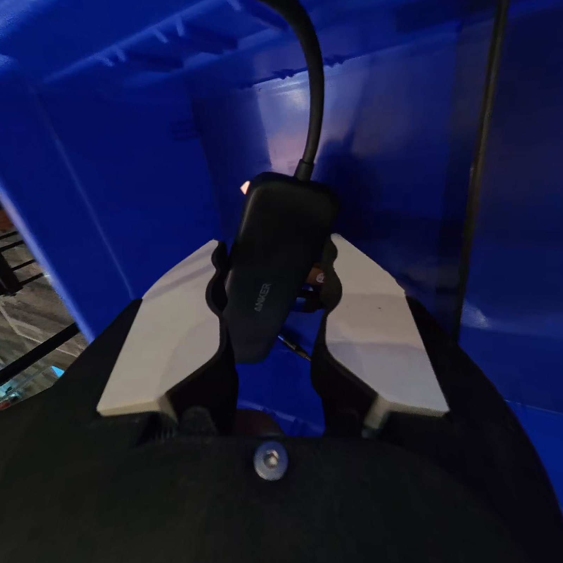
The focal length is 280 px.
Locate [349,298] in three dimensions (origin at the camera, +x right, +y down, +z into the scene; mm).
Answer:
(22, 5, 91)

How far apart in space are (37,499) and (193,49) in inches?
4.51

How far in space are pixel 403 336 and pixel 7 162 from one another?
144 millimetres

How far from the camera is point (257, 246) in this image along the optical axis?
0.405ft

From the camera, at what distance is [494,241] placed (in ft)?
0.43

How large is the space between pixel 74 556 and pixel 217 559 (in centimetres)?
2.0

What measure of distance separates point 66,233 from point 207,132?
0.09 m

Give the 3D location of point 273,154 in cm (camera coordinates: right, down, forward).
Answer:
(-0.5, -7.0, 15.0)

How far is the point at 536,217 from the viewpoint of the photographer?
0.391 ft

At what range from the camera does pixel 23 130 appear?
96mm

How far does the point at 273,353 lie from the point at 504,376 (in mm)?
146

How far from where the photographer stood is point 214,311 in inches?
3.41

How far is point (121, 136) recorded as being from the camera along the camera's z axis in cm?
12.7

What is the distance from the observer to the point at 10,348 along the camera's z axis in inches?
143.77

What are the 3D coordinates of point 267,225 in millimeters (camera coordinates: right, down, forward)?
(-6, -25, 118)

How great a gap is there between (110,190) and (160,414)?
0.11 metres

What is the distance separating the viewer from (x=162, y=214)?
0.16m

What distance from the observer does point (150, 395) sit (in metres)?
0.06
